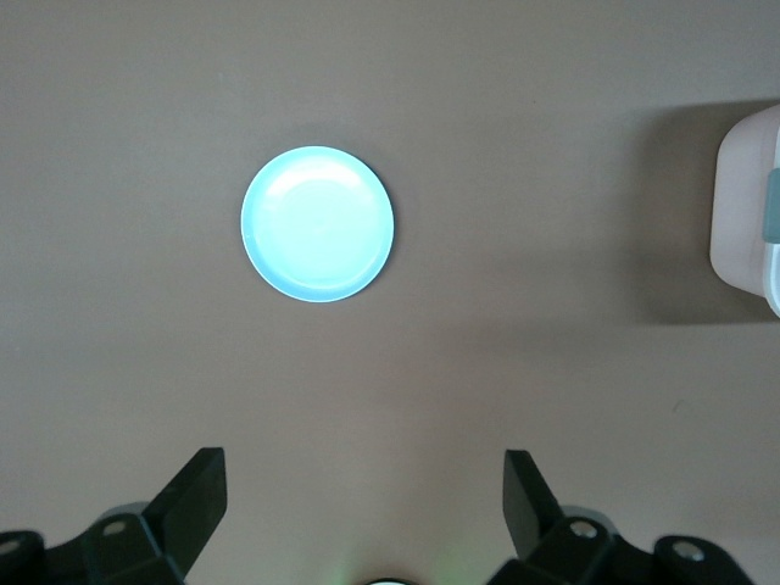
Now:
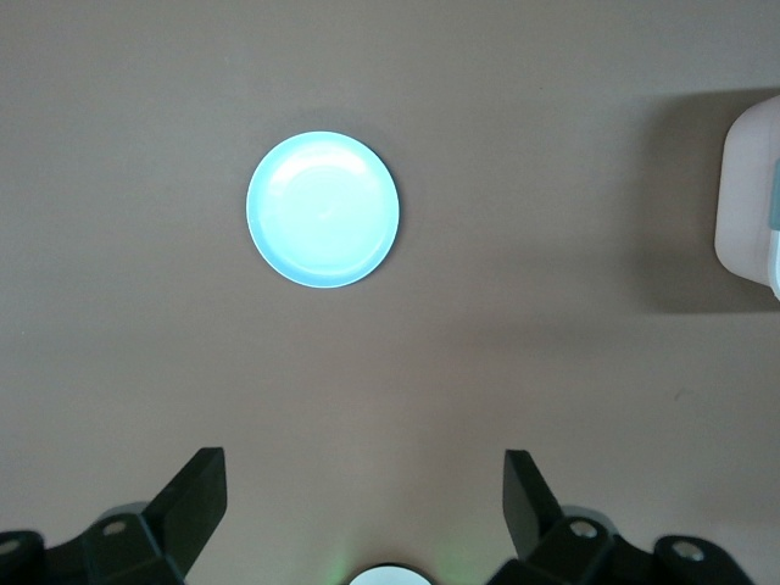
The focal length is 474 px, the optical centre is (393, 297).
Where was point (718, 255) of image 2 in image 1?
[713, 266]
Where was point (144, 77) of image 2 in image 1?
[138, 93]
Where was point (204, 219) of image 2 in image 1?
[198, 234]
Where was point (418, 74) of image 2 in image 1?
[411, 89]
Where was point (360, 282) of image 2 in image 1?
[355, 295]
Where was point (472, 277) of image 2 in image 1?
[467, 290]
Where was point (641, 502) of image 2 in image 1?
[641, 515]
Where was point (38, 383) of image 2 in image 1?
[32, 399]
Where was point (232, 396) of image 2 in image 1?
[228, 411]
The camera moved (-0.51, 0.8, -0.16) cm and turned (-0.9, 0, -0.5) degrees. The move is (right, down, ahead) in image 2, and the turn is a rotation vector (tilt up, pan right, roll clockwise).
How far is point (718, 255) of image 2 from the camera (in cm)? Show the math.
Same point in image 1: (713, 266)
Lens distortion: small
Without the rotation = (713, 266) rotated by (0.9, 0, 0.5) degrees = (714, 261)
Disparity in y = 261 - 255 = 6 px, too small to triangulate
Depth ≈ 55.1 cm
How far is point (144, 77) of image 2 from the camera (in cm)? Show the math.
Same point in image 1: (138, 93)
Lens distortion: small
Without the rotation = (138, 93) rotated by (0.9, 0, 0.5) degrees = (138, 82)
Disparity in x = 138 - 144 = -6 px, too small to triangulate
Depth ≈ 56.4 cm
